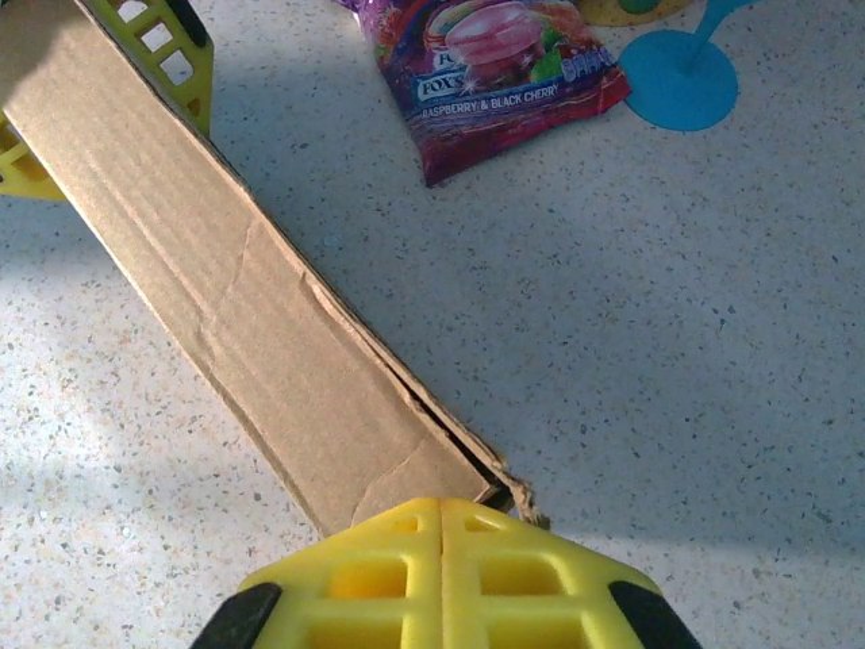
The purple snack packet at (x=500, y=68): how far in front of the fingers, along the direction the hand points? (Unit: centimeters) Something like 24.6 centimeters.
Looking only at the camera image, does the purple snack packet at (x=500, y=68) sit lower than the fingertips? No.
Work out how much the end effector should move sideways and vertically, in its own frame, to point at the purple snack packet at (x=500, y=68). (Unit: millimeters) The gripper should go 33 millimeters right and 73 millimeters up.
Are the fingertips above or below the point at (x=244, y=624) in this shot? In the shot, the fingertips are above the point at (x=244, y=624).
